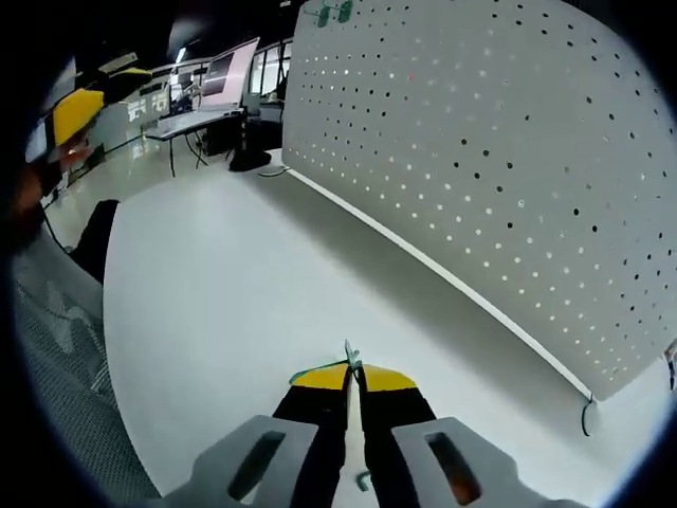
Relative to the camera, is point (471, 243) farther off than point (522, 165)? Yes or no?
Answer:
yes
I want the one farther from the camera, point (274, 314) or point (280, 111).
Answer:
point (280, 111)
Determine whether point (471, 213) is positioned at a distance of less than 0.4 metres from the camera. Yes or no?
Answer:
yes
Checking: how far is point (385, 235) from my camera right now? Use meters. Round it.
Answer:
0.30 metres
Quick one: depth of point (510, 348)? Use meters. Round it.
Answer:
0.19 metres
